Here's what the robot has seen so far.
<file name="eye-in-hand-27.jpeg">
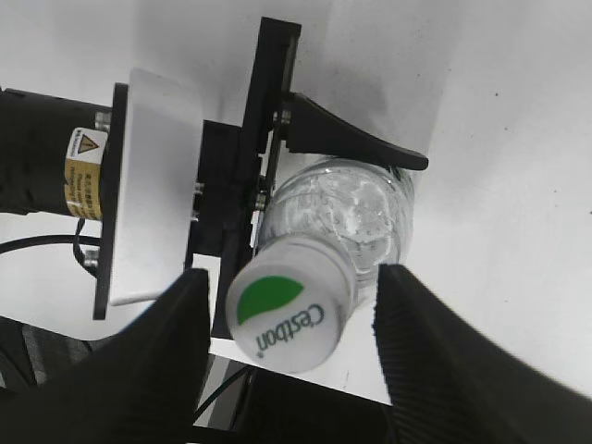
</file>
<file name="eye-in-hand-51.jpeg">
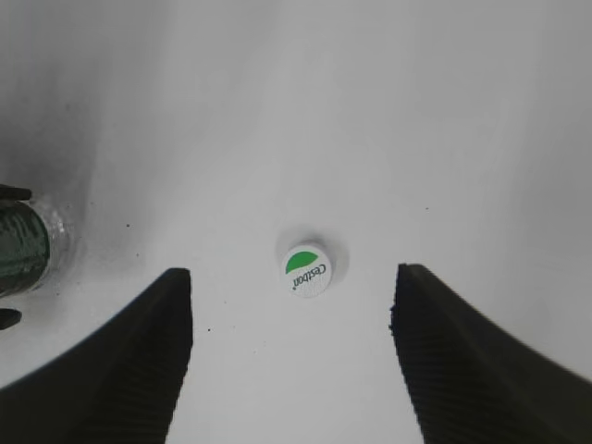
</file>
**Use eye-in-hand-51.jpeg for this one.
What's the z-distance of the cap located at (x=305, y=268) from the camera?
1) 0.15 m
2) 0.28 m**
2

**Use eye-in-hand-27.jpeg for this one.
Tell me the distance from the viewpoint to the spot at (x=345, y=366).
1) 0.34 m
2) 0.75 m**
1

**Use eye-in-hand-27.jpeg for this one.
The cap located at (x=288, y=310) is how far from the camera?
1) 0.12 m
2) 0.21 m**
1

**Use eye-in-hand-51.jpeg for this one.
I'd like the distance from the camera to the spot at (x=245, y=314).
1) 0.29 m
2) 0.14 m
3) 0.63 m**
1

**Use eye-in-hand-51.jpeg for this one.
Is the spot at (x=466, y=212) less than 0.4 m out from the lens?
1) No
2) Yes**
2

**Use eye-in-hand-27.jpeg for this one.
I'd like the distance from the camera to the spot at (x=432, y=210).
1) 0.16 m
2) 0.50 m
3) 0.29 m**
3

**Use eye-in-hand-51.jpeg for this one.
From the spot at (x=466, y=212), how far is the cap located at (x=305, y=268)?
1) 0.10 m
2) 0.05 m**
1

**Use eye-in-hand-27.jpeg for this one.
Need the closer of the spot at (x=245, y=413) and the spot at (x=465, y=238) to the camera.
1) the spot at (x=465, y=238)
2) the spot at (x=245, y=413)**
1

